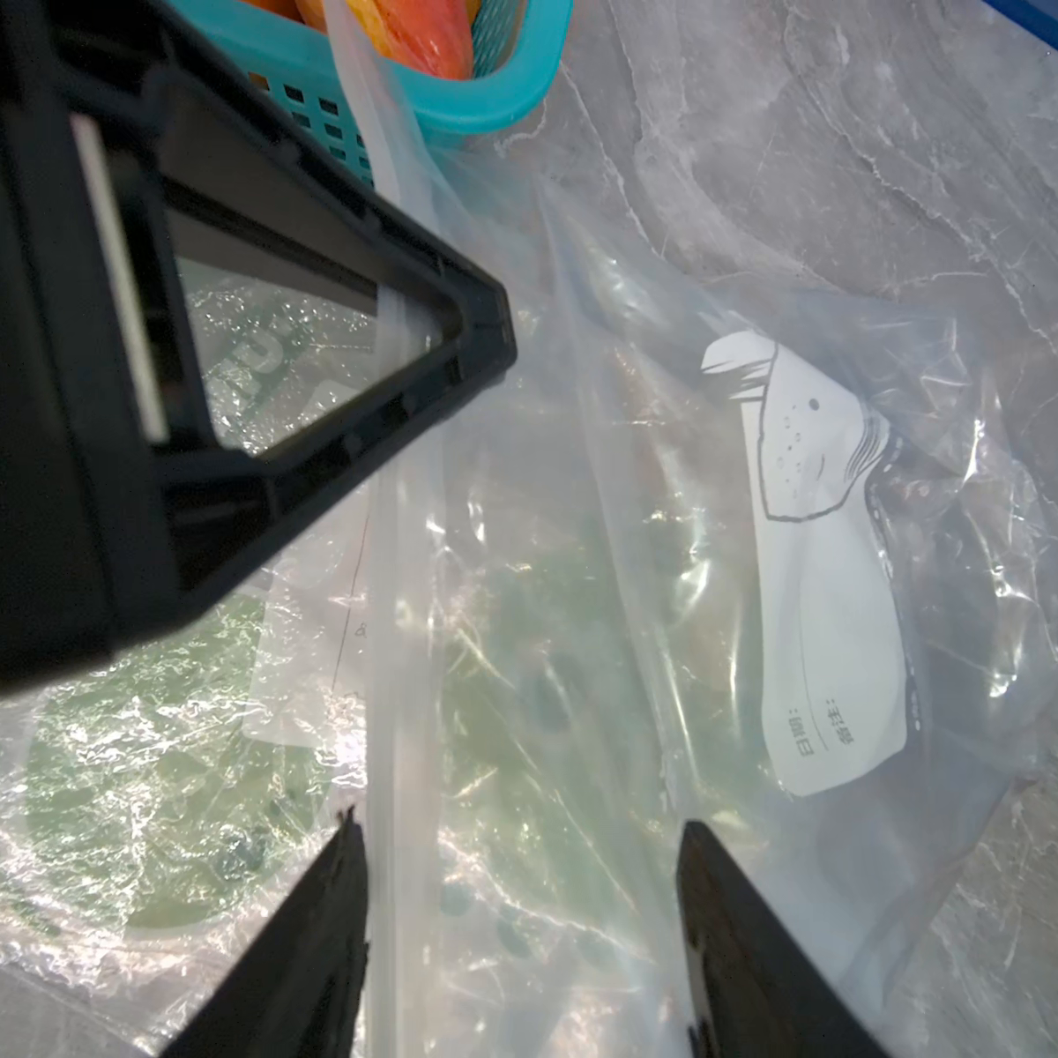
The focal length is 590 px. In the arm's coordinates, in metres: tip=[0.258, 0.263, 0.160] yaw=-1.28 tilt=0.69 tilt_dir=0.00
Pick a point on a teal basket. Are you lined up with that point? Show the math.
Teal basket: at (275, 49)
Where the gripper would land if lowered straight down: (443, 728)
Offset right in the picture ≈ -0.060 m
Offset up in the picture ≈ 0.172 m
Picture right, in the arm's axes = (cos(yaw), sin(yaw)) = (cos(-1.28), sin(-1.28)) = (0.287, -0.958)
Picture up, in the arm's axes = (-sin(yaw), cos(yaw)) = (0.958, 0.287)
Move = offset right × picture right + offset up × picture up = -0.060 × (0.287, -0.958) + 0.172 × (0.958, 0.287) = (0.148, 0.107) m
Target = tip + move = (0.258, 0.263) + (0.148, 0.107) = (0.406, 0.370) m
Length of the move = √(0.148² + 0.107²) = 0.183 m
Lined up (within 0.02 m)? 0.183 ≥ 0.02, so no
